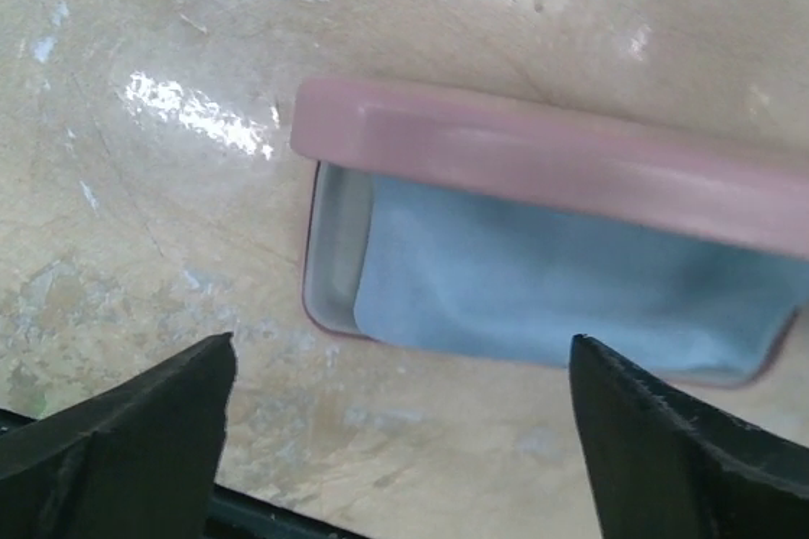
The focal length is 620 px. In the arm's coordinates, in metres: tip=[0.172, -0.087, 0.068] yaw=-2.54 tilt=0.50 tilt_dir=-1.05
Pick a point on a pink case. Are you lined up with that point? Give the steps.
Pink case: at (682, 182)
Where the gripper would land: (400, 267)
Error right in the image ≈ 0.051 m
Error up in the image ≈ 0.046 m
Image right, in the arm's axes = (cos(yaw), sin(yaw)) = (cos(-2.54), sin(-2.54)) = (-0.824, -0.566)
Image up, in the arm's axes = (-sin(yaw), cos(yaw)) = (0.566, -0.824)
Move = error right × image right + error up × image up = 0.051 × (-0.824, -0.566) + 0.046 × (0.566, -0.824) = (-0.016, -0.067) m
New position = tip + move = (0.172, -0.087) + (-0.016, -0.067) = (0.156, -0.154) m
Length of the move = √((-0.016)² + (-0.067)²) = 0.069 m
Lined up (within 0.02 m)? 0.069 ≥ 0.02, so no
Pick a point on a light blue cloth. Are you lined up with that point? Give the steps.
Light blue cloth: at (499, 276)
Where the gripper would land: (400, 267)
Error right in the image ≈ 0.030 m
Error up in the image ≈ -0.002 m
Image right, in the arm's axes = (cos(yaw), sin(yaw)) = (cos(-2.54), sin(-2.54)) = (-0.824, -0.566)
Image up, in the arm's axes = (-sin(yaw), cos(yaw)) = (0.566, -0.824)
Move = error right × image right + error up × image up = 0.030 × (-0.824, -0.566) + (-0.002) × (0.566, -0.824) = (-0.026, -0.015) m
New position = tip + move = (0.172, -0.087) + (-0.026, -0.015) = (0.146, -0.102) m
Length of the move = √((-0.026)² + (-0.015)²) = 0.030 m
Lined up (within 0.02 m)? 0.030 ≥ 0.02, so no
